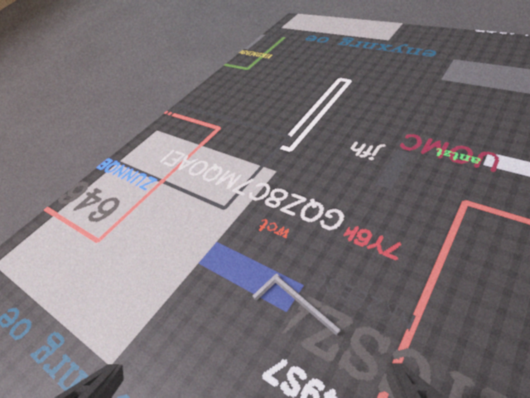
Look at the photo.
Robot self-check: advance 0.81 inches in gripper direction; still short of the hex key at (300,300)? yes
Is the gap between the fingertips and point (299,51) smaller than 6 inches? no
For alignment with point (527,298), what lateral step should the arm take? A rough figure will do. right by 4 inches
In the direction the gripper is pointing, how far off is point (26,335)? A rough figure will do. 2 inches
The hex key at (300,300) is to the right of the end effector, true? yes
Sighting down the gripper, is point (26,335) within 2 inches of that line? no
